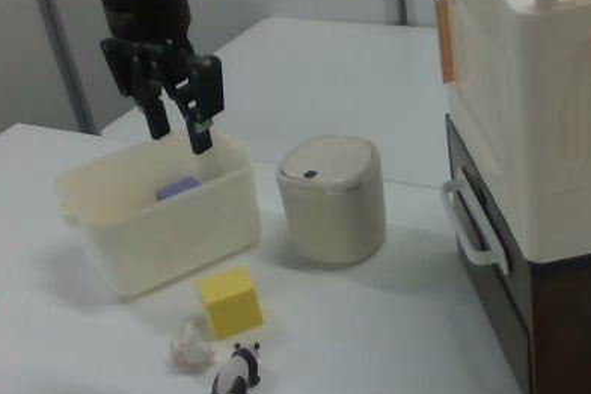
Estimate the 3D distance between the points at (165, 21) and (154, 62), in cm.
4.5
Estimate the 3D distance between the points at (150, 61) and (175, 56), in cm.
2.9
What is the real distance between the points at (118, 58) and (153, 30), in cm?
9.4
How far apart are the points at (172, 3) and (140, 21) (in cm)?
3.2
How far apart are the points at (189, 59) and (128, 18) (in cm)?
6.3
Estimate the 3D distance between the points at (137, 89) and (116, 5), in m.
0.105
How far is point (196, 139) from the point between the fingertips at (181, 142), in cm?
4.2
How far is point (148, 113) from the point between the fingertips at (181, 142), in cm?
4.3
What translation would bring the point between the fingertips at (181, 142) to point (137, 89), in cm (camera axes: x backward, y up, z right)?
3.2, 4.8, -3.6
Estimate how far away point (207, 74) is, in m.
0.827
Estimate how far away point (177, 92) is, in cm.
85.1
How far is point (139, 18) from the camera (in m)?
0.802
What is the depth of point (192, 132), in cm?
87.7
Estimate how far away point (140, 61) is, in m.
0.856
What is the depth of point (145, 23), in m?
0.805
